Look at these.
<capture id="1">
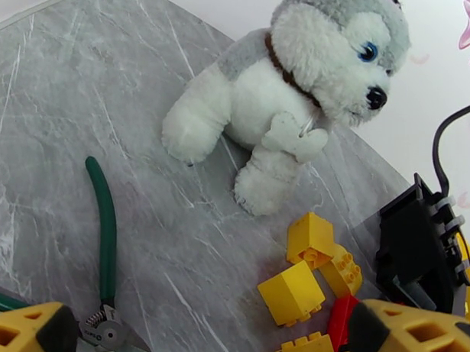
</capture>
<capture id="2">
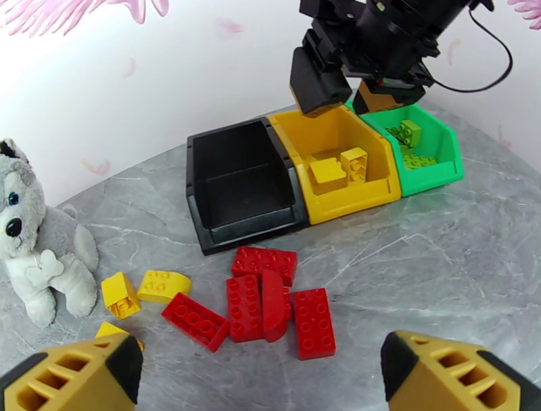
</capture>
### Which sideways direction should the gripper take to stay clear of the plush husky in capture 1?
Left

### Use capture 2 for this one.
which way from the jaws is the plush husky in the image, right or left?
Left

